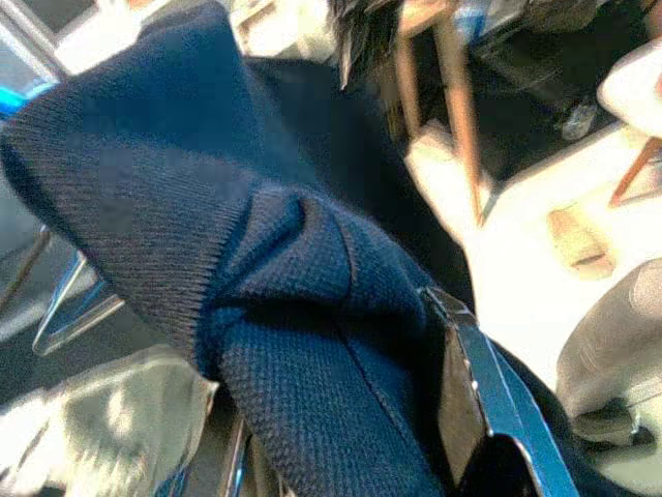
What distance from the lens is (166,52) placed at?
0.097 meters

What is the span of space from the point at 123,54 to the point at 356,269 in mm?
69

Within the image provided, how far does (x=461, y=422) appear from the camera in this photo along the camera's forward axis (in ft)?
0.226

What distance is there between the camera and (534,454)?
6.1 cm

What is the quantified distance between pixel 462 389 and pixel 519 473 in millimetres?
14

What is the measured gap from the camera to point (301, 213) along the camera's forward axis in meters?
0.074

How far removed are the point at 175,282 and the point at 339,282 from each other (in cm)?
2.5

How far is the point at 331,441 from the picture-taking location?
0.199 ft

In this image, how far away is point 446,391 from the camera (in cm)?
7.5

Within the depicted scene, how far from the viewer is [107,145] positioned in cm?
7.3

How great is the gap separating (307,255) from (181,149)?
0.038 meters

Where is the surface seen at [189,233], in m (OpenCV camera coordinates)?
(-0.022, -0.002, 0.065)

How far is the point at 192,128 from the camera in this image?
0.310 ft

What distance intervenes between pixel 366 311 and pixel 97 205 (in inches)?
1.89

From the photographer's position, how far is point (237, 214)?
0.229ft

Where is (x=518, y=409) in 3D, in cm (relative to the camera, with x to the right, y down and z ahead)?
(2.9, 2.5, 6.6)

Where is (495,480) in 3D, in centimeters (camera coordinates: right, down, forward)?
(2.5, 3.5, 6.4)
